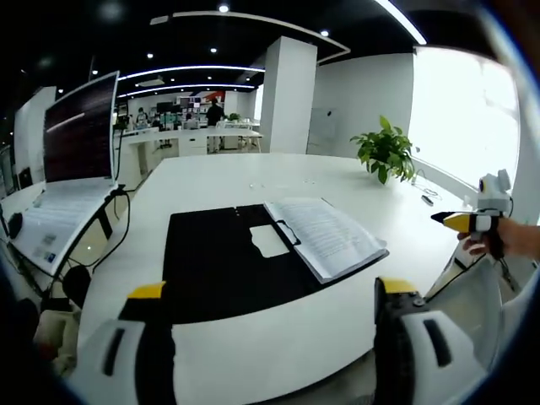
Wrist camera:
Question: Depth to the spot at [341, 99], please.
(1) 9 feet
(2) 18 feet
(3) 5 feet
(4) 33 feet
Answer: 1

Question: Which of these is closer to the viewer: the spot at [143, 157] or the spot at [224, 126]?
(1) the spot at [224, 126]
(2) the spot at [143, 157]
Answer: 2

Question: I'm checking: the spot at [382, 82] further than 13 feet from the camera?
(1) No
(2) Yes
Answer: 1

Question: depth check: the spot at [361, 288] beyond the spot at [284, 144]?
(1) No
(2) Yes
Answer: 1

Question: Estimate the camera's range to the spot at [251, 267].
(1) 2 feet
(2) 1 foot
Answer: 2

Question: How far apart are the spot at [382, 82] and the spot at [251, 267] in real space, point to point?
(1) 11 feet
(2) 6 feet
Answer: 1

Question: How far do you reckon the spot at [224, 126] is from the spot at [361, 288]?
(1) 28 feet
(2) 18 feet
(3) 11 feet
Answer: 3

